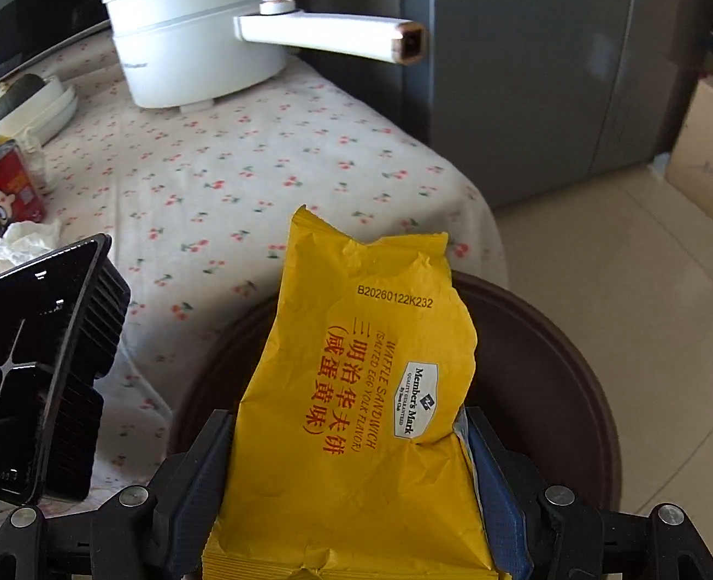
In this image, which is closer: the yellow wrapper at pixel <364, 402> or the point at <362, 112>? The yellow wrapper at pixel <364, 402>
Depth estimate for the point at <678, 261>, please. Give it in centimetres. Approximately 60.8 centimetres
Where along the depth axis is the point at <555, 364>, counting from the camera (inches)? Approximately 8.8 inches
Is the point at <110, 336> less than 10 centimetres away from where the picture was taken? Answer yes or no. No
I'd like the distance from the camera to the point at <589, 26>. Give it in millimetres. Approximately 432 millimetres
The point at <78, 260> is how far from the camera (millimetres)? Approximately 140 millimetres
